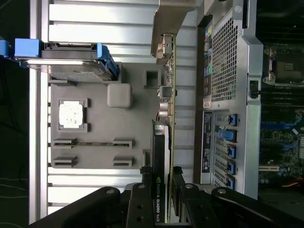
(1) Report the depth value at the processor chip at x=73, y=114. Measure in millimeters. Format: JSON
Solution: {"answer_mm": 348}
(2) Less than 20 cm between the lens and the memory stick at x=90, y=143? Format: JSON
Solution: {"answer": false}
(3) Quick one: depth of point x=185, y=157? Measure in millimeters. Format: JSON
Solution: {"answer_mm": 379}
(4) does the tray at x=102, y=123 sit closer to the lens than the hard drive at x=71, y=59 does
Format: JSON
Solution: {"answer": false}
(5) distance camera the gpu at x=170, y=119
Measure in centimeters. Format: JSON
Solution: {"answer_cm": 14.9}
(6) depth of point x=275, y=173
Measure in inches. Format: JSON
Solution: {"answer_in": 14.1}
